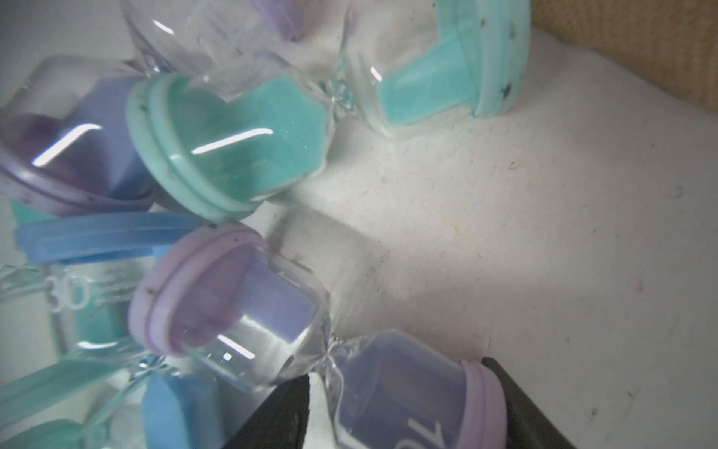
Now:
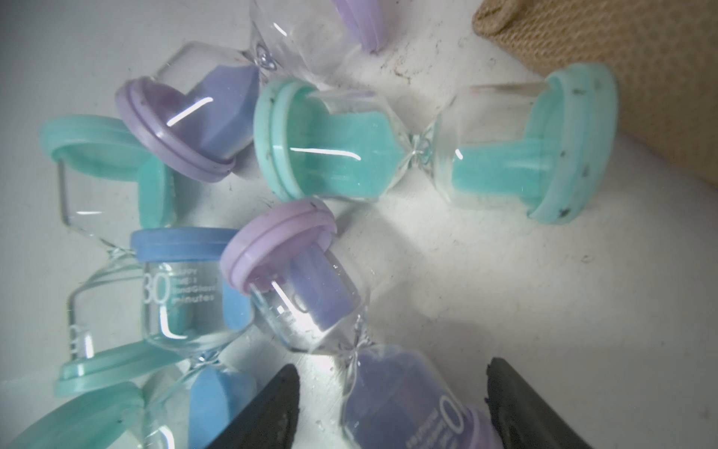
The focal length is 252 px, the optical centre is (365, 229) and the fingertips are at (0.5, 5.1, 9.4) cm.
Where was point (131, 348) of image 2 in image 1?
[46, 371]
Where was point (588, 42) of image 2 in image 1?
out of view
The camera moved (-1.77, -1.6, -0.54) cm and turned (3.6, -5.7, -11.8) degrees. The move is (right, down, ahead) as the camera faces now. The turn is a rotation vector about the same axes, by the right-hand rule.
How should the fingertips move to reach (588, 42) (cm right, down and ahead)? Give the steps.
Same point in image 1: out of view, so can't triangulate
Depth ≈ 8.1 cm
Right of the camera ≈ 7.2 cm
Down from the camera ≈ -5.6 cm
Offset = (right, down, depth) - fingertips = (7.2, -5.6, 8.1) - (0.5, 5.1, 9.4) = (6.7, -10.7, -1.3) cm
Between the fingers? no
